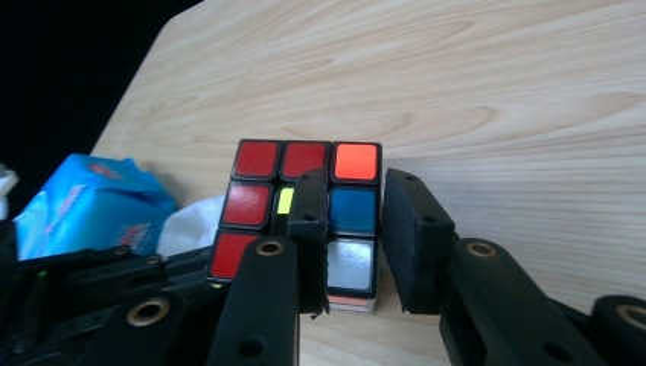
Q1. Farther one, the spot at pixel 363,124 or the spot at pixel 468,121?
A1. spot at pixel 363,124

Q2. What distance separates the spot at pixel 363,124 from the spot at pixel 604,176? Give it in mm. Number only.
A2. 117

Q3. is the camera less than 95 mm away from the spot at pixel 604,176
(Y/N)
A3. N

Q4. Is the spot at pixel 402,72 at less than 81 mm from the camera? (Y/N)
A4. N

